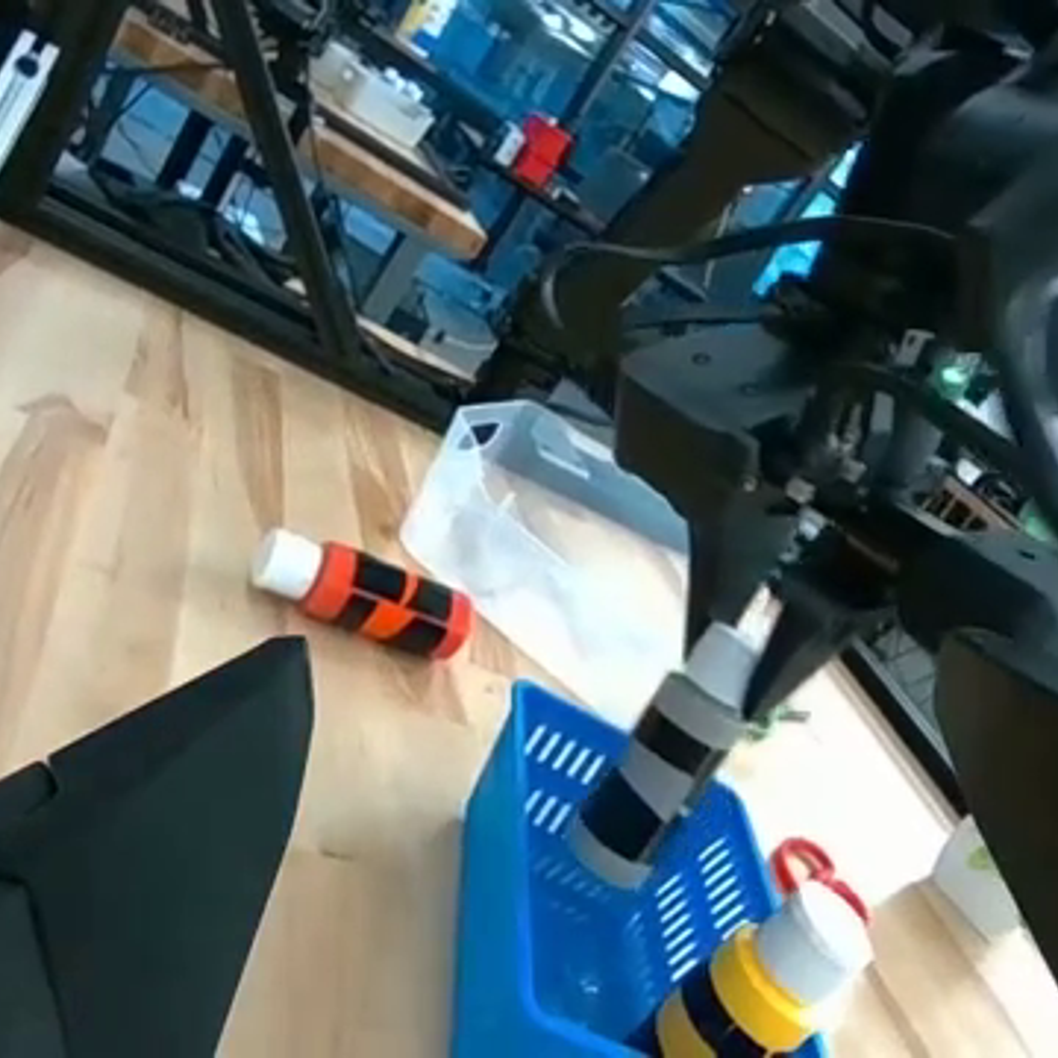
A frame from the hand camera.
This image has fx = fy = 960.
Operator: Which direction, right or left, must x grow across the image so that the white cap at [809, 941] gets a larger x than the bottle at [360, 592]?
Robot: Right
Operator: Which way would a fan aimed from the bottle at [360, 592] at the white cap at [809, 941] push the air, right or left as seen by the camera?
Robot: Right
Operator: If a background remover erased everything farther away than the nearer of the bottle at [360, 592] and the white cap at [809, 941], would the bottle at [360, 592] be erased?
Robot: Yes
